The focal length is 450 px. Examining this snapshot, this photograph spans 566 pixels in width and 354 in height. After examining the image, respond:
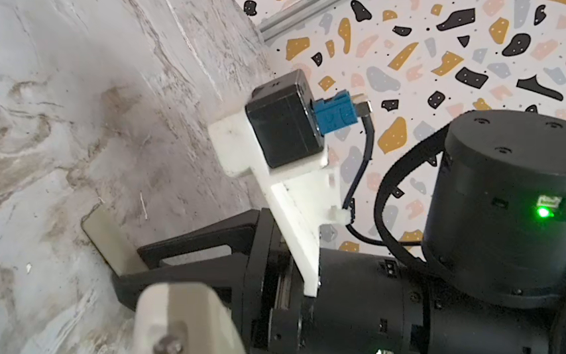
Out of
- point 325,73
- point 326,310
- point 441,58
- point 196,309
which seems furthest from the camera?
point 325,73

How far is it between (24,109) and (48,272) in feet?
0.273

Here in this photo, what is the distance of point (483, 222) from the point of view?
0.193 meters

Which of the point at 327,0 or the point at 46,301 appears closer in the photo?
the point at 46,301

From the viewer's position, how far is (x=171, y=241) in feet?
0.852

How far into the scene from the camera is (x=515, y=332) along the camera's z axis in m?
0.220

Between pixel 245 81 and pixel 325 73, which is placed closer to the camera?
pixel 245 81

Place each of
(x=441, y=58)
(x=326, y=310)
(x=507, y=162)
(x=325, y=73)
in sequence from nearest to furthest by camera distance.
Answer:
(x=507, y=162)
(x=326, y=310)
(x=441, y=58)
(x=325, y=73)

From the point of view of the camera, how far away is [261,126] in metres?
0.186

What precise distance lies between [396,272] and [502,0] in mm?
707

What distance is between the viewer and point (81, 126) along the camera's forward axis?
26.0 cm

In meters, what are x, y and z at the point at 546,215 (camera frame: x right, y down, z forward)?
(0.093, 0.013, 0.184)

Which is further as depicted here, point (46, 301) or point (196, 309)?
point (46, 301)

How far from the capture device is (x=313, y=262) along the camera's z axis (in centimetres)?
20.7

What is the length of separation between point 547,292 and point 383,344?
0.068m

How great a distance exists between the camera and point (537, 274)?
0.645ft

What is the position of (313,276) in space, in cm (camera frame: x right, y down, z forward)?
(1.2, 4.2, 21.0)

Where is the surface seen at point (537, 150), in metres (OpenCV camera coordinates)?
(0.094, -0.009, 0.191)

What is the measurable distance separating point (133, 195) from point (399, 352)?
17.9 cm

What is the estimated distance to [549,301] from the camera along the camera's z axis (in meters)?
0.208

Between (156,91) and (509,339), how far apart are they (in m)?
0.288

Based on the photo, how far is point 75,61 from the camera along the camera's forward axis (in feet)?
0.903

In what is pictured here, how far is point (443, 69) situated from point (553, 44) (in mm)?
149
